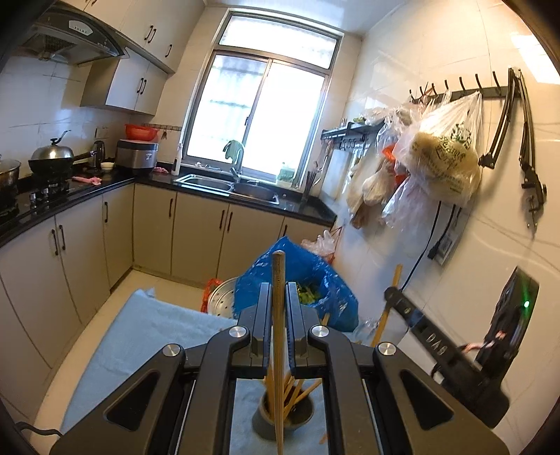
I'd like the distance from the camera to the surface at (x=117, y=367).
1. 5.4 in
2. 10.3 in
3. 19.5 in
2
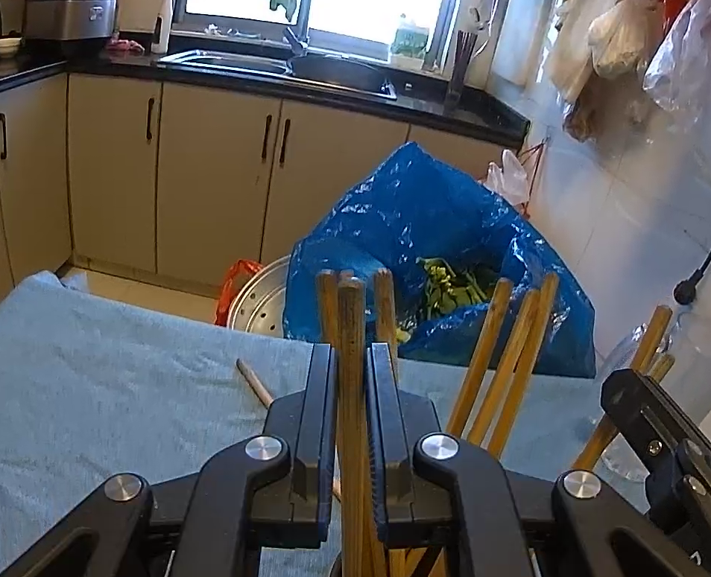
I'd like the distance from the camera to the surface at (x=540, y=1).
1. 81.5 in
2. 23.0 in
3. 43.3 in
3
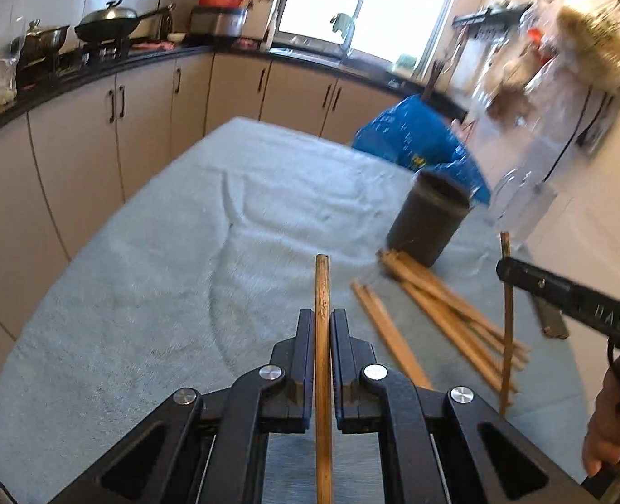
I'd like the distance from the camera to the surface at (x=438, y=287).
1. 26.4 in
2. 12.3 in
2
